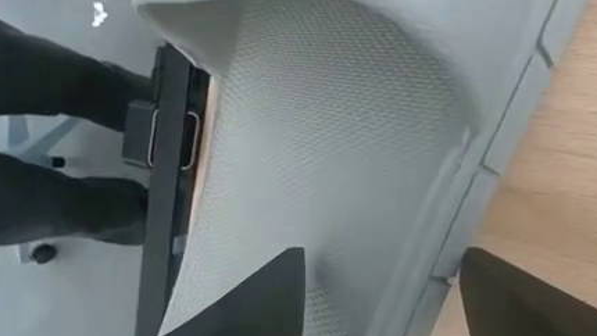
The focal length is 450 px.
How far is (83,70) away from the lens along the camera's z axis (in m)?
0.901

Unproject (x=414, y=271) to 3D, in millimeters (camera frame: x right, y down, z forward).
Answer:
(27, 24, 101)

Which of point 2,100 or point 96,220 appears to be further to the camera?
point 96,220

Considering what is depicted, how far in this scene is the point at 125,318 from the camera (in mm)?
1244

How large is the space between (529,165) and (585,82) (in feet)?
0.098

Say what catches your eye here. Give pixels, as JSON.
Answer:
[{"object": "grey slide", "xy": [324, 140]}]

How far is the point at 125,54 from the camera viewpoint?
1.508 metres

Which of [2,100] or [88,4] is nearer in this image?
[2,100]

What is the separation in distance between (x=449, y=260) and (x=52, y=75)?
880 mm

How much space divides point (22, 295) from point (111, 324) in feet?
1.153

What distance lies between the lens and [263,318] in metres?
0.070

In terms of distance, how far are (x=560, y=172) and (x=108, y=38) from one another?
162.1 cm

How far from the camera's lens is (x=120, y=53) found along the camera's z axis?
151.9 cm

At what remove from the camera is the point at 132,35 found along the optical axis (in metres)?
1.498

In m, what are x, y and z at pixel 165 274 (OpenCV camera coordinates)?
(-0.045, 0.037, 0.159)

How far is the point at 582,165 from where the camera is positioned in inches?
5.06

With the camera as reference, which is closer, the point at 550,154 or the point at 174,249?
the point at 550,154

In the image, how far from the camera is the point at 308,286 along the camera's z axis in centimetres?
11.7
